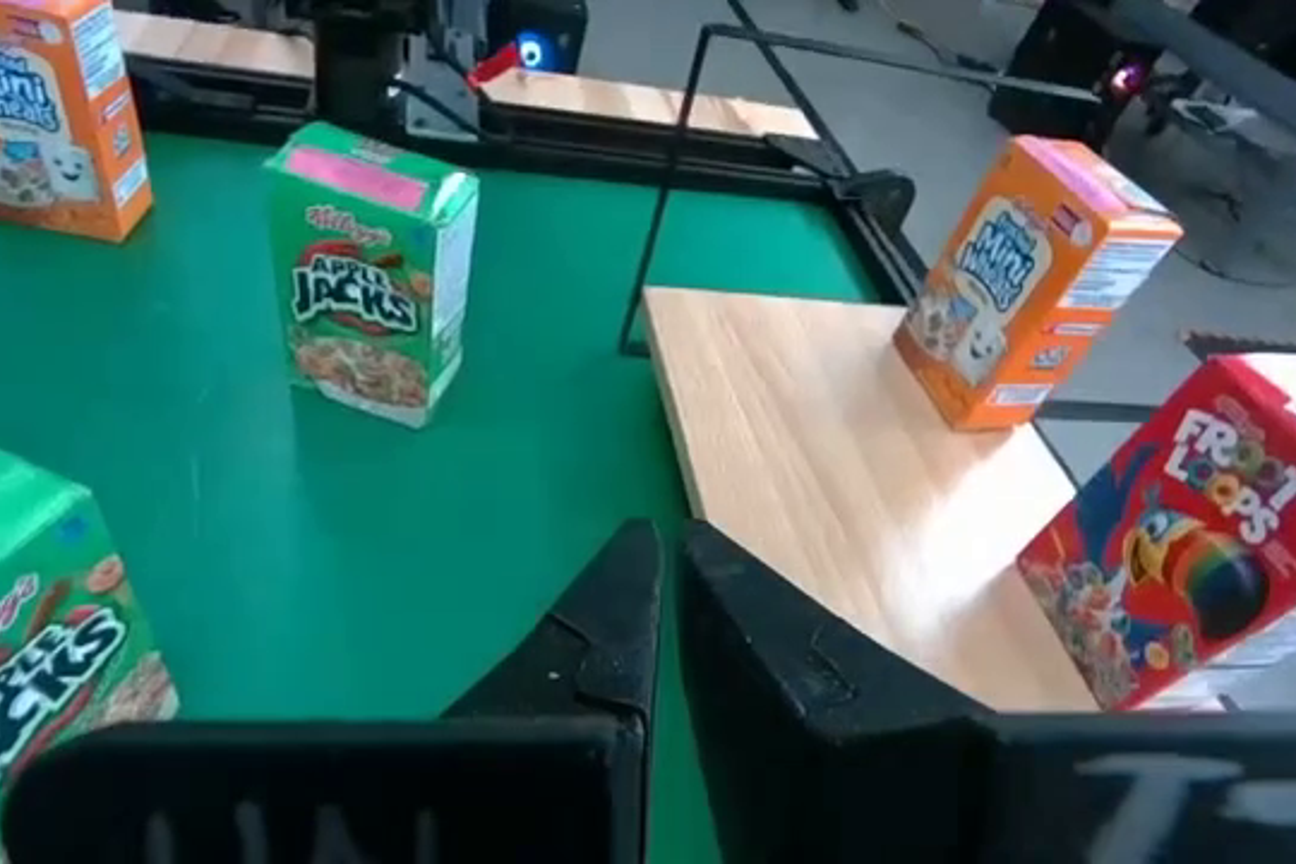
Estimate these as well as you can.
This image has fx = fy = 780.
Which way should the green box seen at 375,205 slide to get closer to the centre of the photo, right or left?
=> right
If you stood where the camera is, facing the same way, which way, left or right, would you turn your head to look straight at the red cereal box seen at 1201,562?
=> right
